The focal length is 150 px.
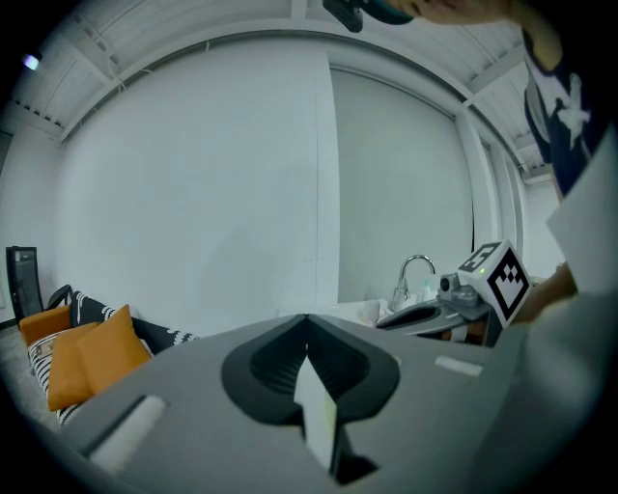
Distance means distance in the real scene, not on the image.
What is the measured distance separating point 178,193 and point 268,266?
54.6 cm

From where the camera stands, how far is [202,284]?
535mm

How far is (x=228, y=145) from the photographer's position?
1.757 ft

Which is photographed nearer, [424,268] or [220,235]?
[220,235]

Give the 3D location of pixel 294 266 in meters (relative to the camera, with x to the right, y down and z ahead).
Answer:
(-0.048, 0.083, 0.578)

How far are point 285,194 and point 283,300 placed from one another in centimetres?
43.5

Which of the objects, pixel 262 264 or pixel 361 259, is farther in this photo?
pixel 361 259

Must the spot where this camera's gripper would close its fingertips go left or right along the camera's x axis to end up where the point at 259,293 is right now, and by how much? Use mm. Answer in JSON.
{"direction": "left", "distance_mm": 203}

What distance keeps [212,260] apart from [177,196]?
35.5 centimetres

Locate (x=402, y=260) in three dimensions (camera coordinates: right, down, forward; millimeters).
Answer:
(613, 90, 840)

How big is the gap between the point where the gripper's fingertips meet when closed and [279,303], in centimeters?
51.3

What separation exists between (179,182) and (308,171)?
0.602 metres

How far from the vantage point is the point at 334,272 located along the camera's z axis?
60.2 centimetres

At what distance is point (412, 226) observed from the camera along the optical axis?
849 millimetres

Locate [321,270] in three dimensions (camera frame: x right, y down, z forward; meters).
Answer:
(0.058, 0.101, 0.593)

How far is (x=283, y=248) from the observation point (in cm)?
57.1

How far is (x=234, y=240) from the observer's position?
0.549 meters

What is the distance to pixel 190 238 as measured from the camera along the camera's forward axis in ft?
1.729

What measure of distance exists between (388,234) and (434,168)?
786mm

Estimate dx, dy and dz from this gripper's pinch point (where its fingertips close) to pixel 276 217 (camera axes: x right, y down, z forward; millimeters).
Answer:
(-129, -167, 456)

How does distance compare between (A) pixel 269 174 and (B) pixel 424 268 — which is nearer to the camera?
(A) pixel 269 174

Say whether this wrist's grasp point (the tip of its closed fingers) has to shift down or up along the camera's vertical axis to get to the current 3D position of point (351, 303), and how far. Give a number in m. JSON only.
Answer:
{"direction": "down", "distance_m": 0.201}

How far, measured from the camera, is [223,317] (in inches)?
21.48

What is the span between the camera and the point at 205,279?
536mm

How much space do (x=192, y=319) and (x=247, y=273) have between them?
371 mm
